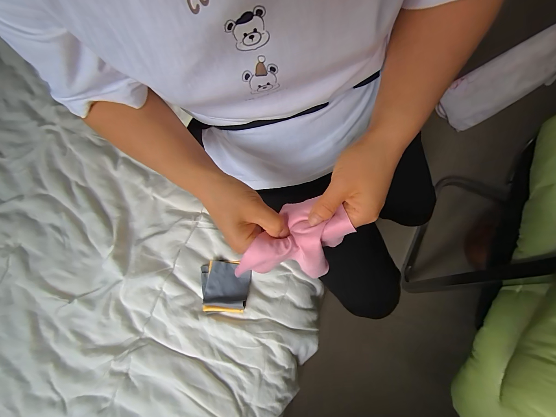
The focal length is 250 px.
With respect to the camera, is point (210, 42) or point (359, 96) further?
point (359, 96)

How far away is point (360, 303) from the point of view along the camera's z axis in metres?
0.446

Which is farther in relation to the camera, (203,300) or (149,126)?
(203,300)

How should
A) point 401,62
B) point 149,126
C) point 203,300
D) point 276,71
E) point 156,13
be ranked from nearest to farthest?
point 156,13, point 276,71, point 401,62, point 149,126, point 203,300

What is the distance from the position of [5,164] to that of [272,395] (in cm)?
78.2

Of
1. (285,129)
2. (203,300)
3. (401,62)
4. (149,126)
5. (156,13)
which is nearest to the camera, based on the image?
(156,13)

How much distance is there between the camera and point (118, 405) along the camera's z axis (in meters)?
0.411

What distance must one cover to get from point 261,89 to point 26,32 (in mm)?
185

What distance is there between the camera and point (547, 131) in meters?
0.482

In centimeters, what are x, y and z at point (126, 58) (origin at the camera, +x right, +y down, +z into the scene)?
(-12.0, -11.9, 19.7)

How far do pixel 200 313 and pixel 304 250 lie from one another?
0.297 metres

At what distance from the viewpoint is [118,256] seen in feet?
1.538

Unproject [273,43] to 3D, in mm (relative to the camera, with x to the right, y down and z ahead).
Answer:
(-4, -132, 198)

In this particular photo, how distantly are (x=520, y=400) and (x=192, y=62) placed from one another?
482mm

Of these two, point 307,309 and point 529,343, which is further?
point 307,309

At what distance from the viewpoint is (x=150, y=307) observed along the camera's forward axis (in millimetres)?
458

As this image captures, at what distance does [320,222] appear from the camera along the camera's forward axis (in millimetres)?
248

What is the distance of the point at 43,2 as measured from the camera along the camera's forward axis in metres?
0.162

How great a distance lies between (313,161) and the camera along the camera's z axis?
34.4 centimetres

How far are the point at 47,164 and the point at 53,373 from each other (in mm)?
441

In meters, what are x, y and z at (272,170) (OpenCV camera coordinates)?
(-0.008, -0.056, 0.364)

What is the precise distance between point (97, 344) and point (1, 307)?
21.8cm

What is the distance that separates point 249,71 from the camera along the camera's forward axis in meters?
0.214
